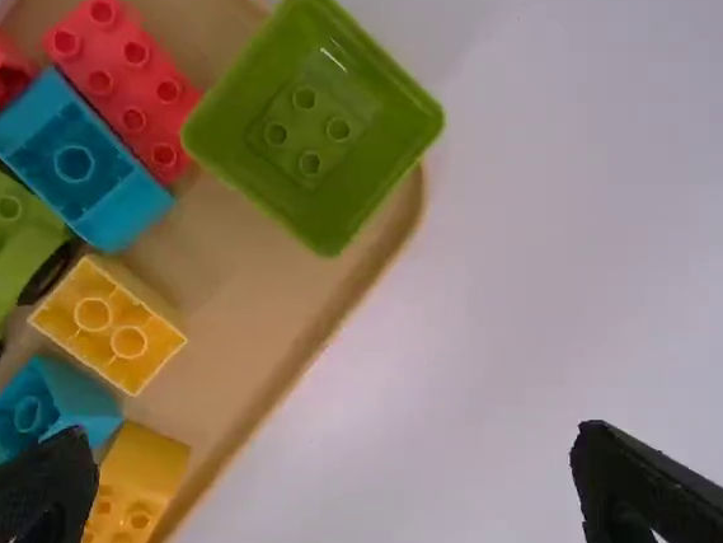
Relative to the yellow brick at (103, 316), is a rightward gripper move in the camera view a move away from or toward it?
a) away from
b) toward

a

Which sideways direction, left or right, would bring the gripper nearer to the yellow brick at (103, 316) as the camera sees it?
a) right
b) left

b

